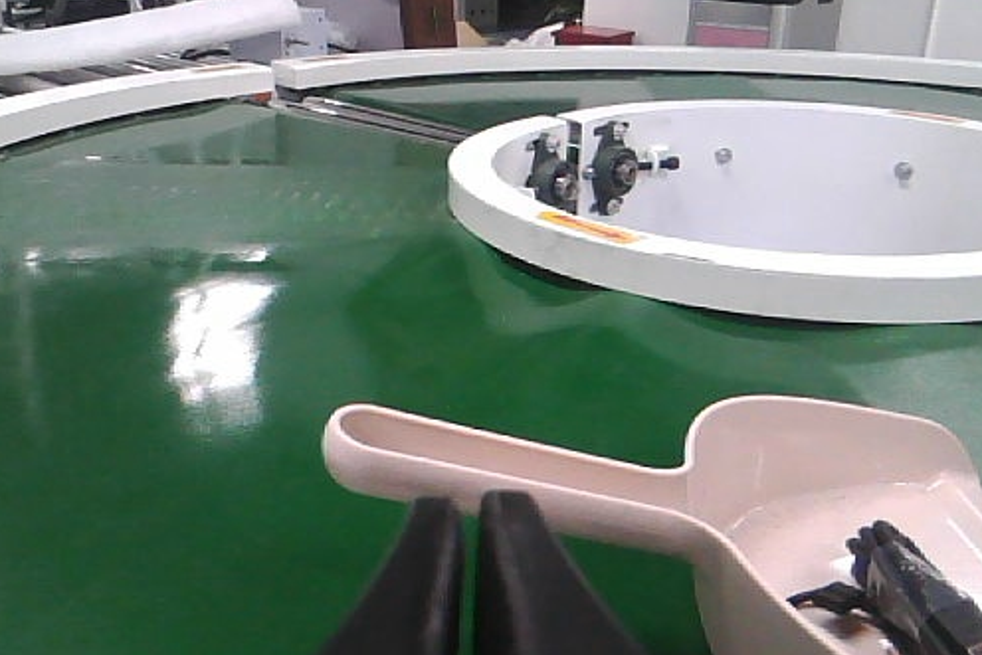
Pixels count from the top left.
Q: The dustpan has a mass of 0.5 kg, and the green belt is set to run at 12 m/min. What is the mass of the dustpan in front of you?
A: 0.5 kg
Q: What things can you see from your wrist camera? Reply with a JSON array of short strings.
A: ["beige dustpan", "dark items in the dustpan", "green conveyor surface", "white curved rails", "black bearing mounts", "orange sticker", "dark gripper fingers"]
Q: How far is the dustpan at pixel (x=775, y=626) laterally from where the fingertips are (cm)?
A: right: 8.8
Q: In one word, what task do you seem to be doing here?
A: Cleaning
Q: Estimate the vertical offset, in the end effector's frame, from the end-effector axis to the dustpan at pixel (x=775, y=626). Answer in cm.
A: down: 11.1
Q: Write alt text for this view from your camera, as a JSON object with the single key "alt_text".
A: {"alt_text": "A beige dustpan holding some dark items rests on a glossy green conveyor with white curved rails, with dark gripper fingers in the foreground."}
